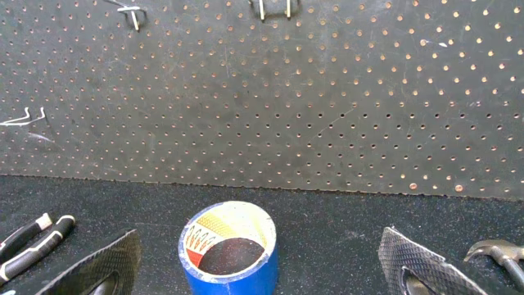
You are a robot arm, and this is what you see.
Vertically, in the tool's frame, how far is it from the tool tip's line to the blue tape roll at (228, 245)? In millimetres, please. Tell me briefly.
Answer:
151 mm down.
In this picture, the blue tape roll at (228, 245) is left of the gripper or right? Tell me briefly.
Answer:
Left.
i need the depth for the blue tape roll at (228, 245)
In millimetres, please. Tell me briefly.
Answer:
Estimated at 286 mm.
